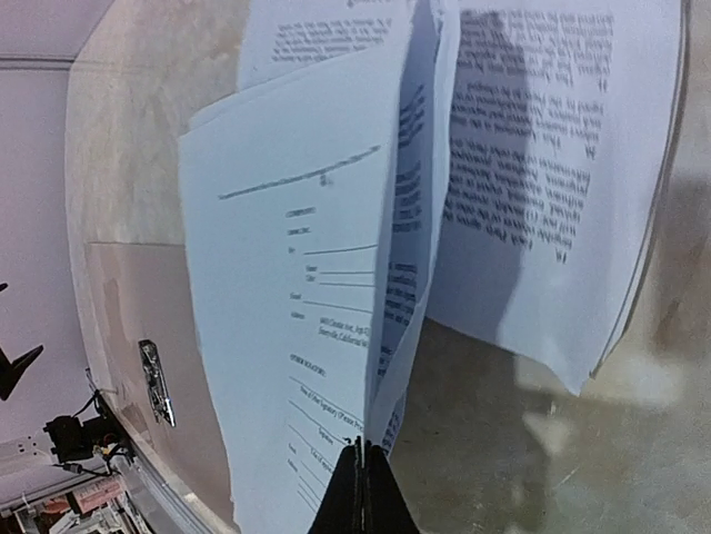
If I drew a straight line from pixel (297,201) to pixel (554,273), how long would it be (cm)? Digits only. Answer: 11.6
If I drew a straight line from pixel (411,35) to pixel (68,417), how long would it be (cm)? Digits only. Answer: 81.8
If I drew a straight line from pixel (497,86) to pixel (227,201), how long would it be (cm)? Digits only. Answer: 16.4
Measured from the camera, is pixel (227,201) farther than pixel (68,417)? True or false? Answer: False
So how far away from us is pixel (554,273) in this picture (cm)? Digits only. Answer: 11.1
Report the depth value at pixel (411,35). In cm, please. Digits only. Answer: 11.9
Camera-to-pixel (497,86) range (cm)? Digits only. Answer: 11.3
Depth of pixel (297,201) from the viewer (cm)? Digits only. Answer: 17.4
